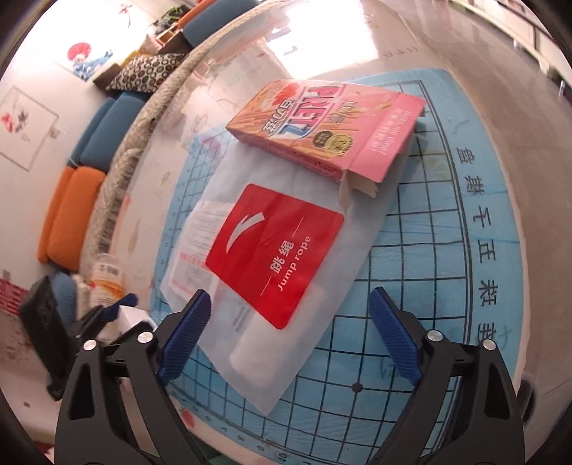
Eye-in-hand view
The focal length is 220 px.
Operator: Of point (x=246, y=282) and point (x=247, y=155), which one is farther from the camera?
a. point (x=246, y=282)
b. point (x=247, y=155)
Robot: b. point (x=247, y=155)
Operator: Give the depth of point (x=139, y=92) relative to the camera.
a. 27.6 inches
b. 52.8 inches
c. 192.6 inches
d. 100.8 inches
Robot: b. 52.8 inches
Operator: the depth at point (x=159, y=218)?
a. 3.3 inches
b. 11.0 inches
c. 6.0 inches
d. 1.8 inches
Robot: b. 11.0 inches
